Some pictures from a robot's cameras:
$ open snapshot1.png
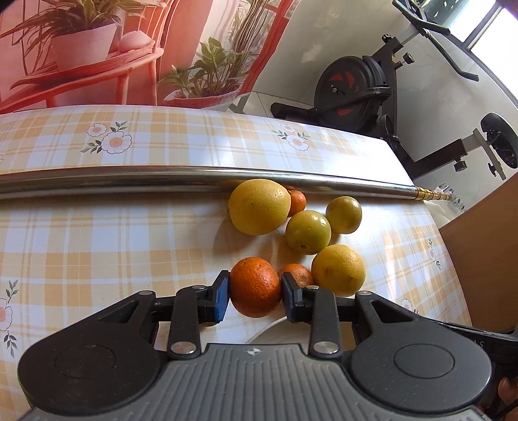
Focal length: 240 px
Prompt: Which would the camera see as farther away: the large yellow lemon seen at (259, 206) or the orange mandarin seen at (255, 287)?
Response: the large yellow lemon

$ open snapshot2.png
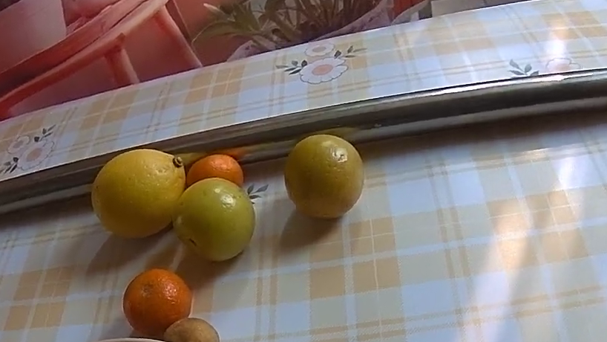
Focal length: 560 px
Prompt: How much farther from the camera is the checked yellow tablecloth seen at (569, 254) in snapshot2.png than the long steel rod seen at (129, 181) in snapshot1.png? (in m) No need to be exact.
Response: 0.06m

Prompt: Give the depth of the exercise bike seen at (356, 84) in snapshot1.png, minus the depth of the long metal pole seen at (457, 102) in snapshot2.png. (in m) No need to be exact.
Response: 0.65m

